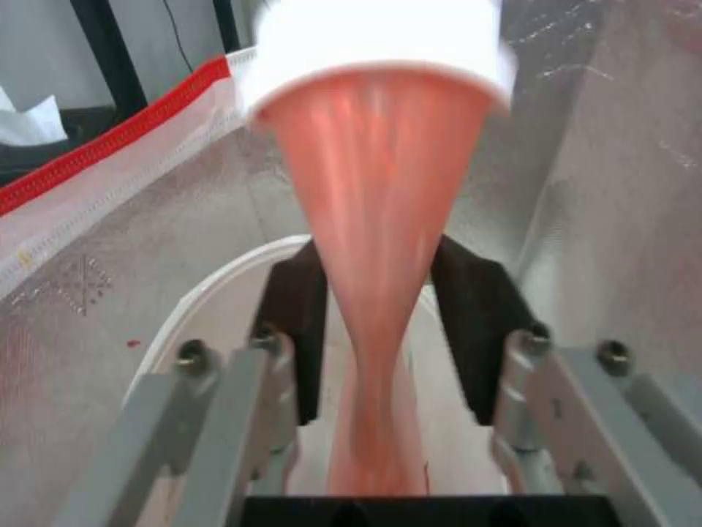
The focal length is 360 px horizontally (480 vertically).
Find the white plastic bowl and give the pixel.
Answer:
(219, 292)

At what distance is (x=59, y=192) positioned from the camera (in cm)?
13.9

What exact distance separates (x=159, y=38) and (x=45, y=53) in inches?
8.83

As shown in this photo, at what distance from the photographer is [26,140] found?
1.746 feet

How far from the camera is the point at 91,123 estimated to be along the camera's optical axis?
1.814ft

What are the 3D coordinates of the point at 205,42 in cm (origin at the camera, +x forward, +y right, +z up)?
(92.0, -38.4, 43.1)

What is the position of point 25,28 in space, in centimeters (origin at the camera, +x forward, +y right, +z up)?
(58.8, -54.6, 29.2)

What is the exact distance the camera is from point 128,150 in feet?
0.494

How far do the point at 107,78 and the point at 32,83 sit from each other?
11.0 cm

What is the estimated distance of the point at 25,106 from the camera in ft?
1.968

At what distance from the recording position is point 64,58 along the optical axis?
65.4 centimetres

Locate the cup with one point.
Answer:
[380,241]

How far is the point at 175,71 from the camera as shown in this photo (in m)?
0.842

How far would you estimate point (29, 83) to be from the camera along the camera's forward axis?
602 mm
